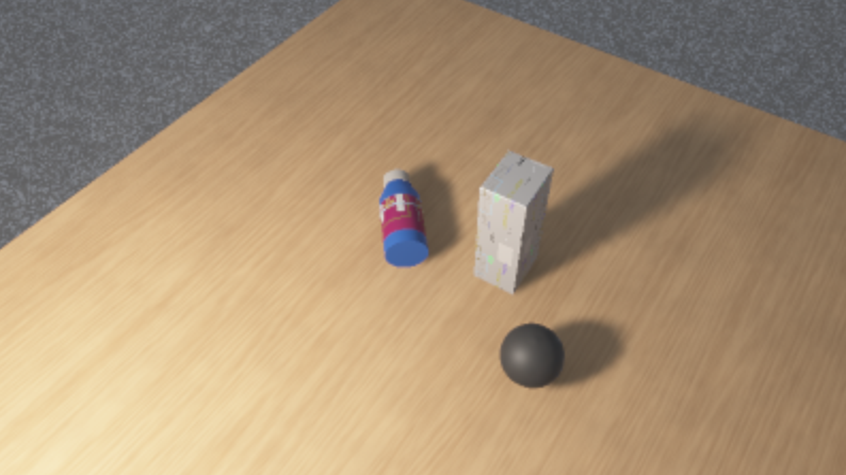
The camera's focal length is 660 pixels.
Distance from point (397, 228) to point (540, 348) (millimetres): 188
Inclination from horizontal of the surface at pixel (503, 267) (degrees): 90
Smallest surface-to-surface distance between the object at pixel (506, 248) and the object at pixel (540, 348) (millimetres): 54
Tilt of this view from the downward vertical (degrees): 38
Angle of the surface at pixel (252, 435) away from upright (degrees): 90
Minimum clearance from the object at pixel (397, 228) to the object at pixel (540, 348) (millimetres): 122
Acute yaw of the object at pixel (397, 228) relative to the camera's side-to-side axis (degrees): 83
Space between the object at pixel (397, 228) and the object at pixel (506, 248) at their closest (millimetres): 48
